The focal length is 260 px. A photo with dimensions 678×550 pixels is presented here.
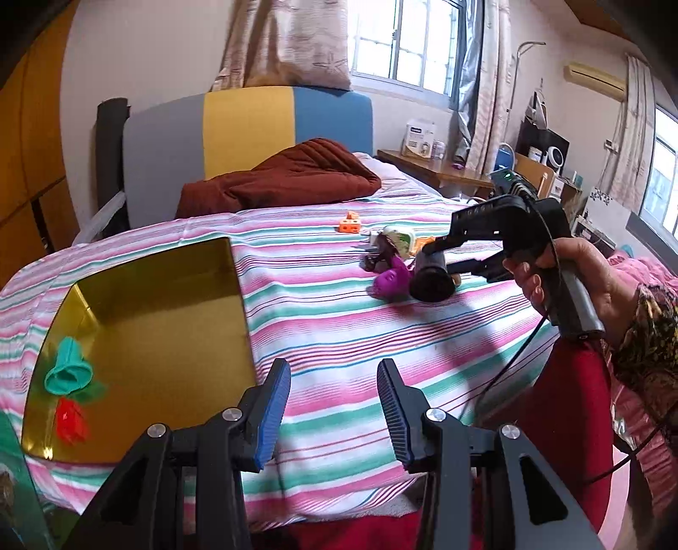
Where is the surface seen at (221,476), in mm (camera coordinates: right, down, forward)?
(-28, 46, 50)

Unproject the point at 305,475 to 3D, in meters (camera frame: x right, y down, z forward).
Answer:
(-0.022, 0.142, 0.169)

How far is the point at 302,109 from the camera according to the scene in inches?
34.70

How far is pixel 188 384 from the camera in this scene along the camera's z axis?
0.703 feet

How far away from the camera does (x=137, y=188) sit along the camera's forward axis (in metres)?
0.776

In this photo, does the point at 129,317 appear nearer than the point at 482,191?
Yes

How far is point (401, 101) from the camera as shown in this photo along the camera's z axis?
1199 mm

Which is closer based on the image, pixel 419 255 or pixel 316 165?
pixel 419 255

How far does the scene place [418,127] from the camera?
1106 millimetres

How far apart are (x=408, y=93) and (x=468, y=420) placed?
1739mm

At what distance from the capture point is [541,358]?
0.873ft

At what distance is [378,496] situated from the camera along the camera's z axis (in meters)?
0.175

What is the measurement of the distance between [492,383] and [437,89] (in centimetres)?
193.0

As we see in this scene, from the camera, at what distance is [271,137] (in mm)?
889

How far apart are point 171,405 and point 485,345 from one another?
1.154ft

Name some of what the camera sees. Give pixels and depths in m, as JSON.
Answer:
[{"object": "gold tray", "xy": [169, 321], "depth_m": 0.272}, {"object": "small orange block", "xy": [349, 222], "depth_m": 0.475}, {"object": "bedside table", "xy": [432, 167], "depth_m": 1.085}, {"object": "brush", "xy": [430, 277], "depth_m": 0.296}, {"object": "brown blanket", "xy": [279, 180], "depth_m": 0.545}]

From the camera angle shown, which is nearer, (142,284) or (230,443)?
(230,443)

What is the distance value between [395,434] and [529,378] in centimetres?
28.4
